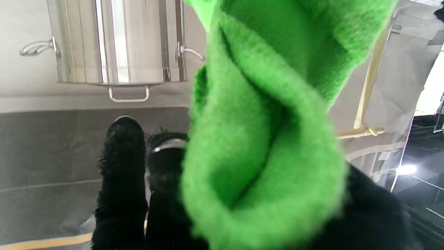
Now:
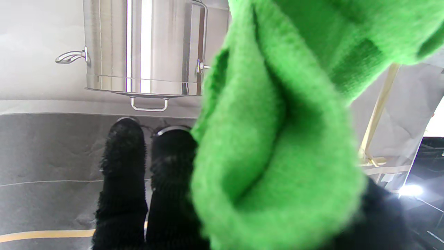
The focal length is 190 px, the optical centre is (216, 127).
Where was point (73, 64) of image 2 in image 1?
[40, 56]
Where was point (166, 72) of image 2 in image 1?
[144, 59]
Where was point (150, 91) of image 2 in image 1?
[128, 80]
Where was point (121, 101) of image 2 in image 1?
[98, 93]
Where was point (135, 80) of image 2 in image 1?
[111, 69]
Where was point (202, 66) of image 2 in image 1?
[183, 50]
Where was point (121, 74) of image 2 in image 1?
[95, 64]
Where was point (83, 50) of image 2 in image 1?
[50, 40]
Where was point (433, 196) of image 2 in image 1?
[428, 173]
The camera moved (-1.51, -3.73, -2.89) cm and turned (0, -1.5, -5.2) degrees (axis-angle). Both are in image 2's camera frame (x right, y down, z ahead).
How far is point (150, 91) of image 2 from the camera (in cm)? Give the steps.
In image 1: (128, 80)
Lens distortion: small
Corrected for the turn = (128, 80) rotated by (0, 1.5, 5.2) degrees = (139, 73)
Shift in y = 73 - 91 = -18 px
Pixels from centre = 73 - 127 = -54 px
Depth = (focal length × move down - pixels from centre × move ahead) / shift = (190 × (-3.73) - (-54) × (-2.89)) / (-18) = (-708.7 - 156.06) / (-18) = -864.76 / (-18) = 48.0 cm
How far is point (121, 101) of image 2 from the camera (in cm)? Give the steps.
In image 1: (98, 93)
Lens distortion: small
Corrected for the turn = (98, 93) rotated by (0, 1.5, 5.2) degrees = (108, 83)
Shift in y = 83 - 101 = -18 px
Pixels from centre = 83 - 127 = -44 px
Depth = (focal length × move down - pixels from centre × move ahead) / shift = (190 × (-3.73) - (-44) × (-2.89)) / (-18) = (-708.7 - 127.16) / (-18) = -835.86 / (-18) = 46.4 cm
